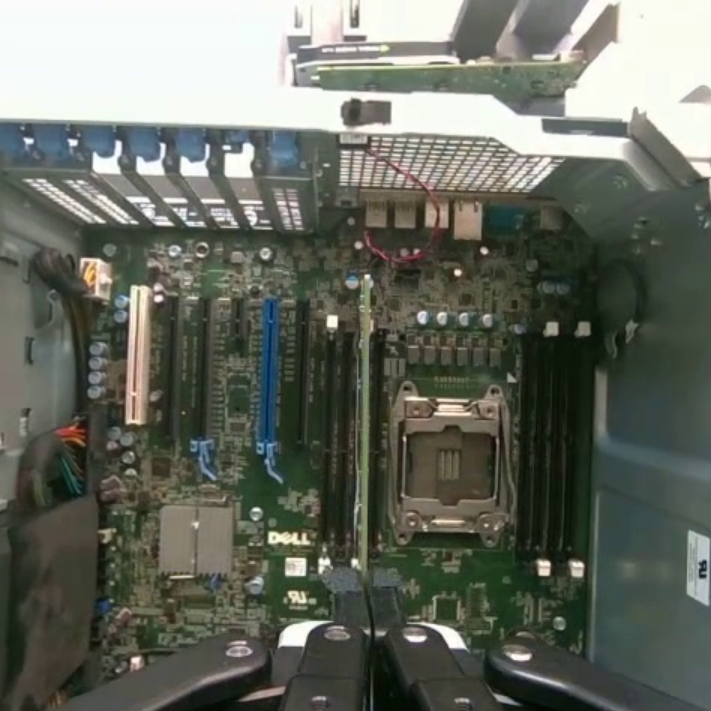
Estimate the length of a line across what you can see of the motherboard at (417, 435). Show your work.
Actual size ≈ 30.3 cm
Edges: (108, 450), (588, 427)
Size in pixels = √((588 - 108)² + (450 - 427)²) = 481 px
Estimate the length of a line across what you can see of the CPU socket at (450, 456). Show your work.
Actual size ≈ 8.3 cm
Edges: (450, 399), (450, 531)
Size in pixels = 531 - 399 = 132 px
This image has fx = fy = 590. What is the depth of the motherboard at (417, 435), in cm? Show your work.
Depth = focal length × actual size / size in pixels = 590 × 30.3 / 481 = 37.2 cm
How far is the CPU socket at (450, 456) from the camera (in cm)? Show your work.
Depth = focal length × actual size / size in pixels = 590 × 8.3 / 132 = 37.1 cm
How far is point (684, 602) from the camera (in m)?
0.276
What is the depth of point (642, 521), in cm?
31.6
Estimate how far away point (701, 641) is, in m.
0.261
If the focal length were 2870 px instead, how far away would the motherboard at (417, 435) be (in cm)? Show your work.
Depth = focal length × actual size / size in pixels = 2870 × 30.3 / 481 = 180.8 cm
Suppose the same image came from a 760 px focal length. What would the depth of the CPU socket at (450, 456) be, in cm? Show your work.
Depth = focal length × actual size / size in pixels = 760 × 8.3 / 132 = 47.8 cm
